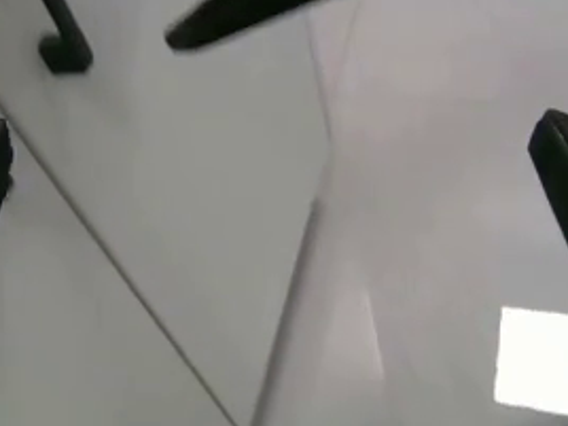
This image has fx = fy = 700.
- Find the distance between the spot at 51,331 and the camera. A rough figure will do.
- ~38 centimeters.
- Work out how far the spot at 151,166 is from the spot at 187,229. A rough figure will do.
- ~7 centimeters.
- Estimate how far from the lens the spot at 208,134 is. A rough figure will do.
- ~55 centimeters.
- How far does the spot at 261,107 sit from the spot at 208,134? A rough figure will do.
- ~12 centimeters.
